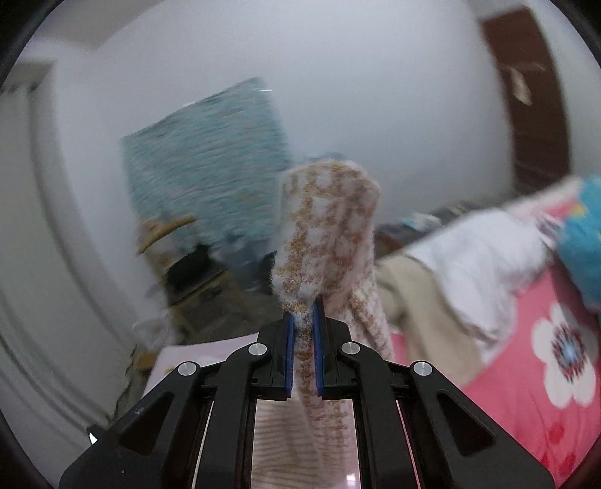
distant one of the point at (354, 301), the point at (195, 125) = the point at (195, 125)
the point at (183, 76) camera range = 1.2 metres
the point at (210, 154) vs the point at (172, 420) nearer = the point at (172, 420)
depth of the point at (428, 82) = 1.3 metres
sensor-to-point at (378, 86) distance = 1.3 metres
